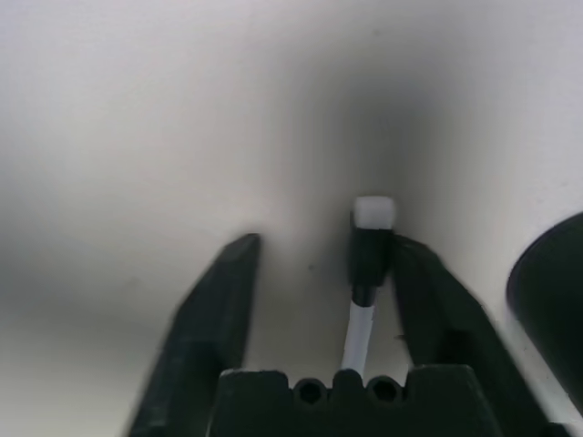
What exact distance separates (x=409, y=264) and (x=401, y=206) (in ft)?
0.075

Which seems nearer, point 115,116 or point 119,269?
point 115,116

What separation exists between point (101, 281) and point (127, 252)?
1.8 centimetres

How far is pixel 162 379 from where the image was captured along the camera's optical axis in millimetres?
68

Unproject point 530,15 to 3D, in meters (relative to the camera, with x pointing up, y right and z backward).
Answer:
(0.051, 0.062, -0.090)

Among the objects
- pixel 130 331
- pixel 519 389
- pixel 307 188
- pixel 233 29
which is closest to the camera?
pixel 519 389

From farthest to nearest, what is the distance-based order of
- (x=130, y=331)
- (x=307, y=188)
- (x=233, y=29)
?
(x=130, y=331) → (x=307, y=188) → (x=233, y=29)

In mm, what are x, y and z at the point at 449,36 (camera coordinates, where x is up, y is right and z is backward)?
(47, 42, -92)

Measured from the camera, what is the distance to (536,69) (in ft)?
0.317

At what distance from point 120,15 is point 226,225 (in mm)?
65

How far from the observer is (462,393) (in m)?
0.060

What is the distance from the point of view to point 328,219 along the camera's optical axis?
12.0 centimetres

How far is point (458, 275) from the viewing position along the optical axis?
0.133 m

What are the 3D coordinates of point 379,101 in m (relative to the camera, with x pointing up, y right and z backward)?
(0.032, 0.026, -0.100)

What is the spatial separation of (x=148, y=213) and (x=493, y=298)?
0.132 m

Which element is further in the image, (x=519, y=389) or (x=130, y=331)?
(x=130, y=331)

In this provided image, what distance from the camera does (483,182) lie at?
113 mm

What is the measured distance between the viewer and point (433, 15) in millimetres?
90

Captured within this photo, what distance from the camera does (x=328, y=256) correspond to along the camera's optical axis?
127 millimetres

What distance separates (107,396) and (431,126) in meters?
0.180

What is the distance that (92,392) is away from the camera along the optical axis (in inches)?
6.50

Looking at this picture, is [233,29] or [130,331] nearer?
[233,29]

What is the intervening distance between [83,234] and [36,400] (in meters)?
0.106
